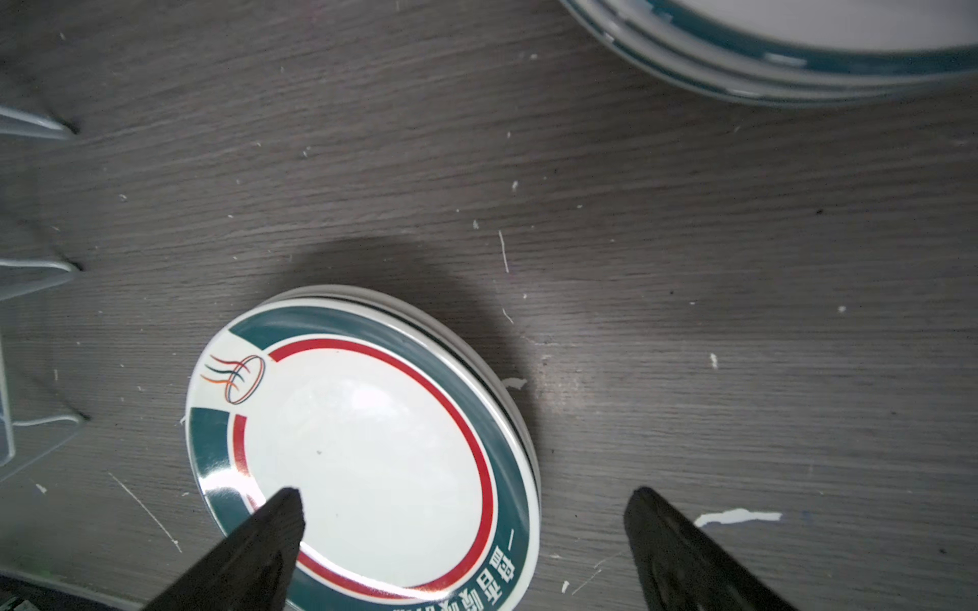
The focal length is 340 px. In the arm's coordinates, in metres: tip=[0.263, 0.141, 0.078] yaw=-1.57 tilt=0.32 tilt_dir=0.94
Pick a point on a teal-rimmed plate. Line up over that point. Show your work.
Teal-rimmed plate: at (370, 439)
Spot straight below the gripper: (499, 424)
Error right in the image: about -0.060 m
Error up in the image: about -0.021 m
Image right, in the arm's axes = (cos(yaw), sin(yaw)) = (cos(-1.57), sin(-1.57)) = (0.001, -1.000)
Image up, in the arm's axes = (-sin(yaw), cos(yaw)) = (1.000, 0.001)
Move = error right * image right + error up * image up = -0.060 * (0.001, -1.000) + (-0.021) * (1.000, 0.001) = (-0.021, 0.060) m
Goal = tip + move = (0.263, 0.141) + (-0.021, 0.060) = (0.242, 0.201) m
Distance to move = sqrt((-0.021)^2 + 0.060^2) = 0.064 m
Already lined up (within 0.02 m)? 0.064 >= 0.02, so no
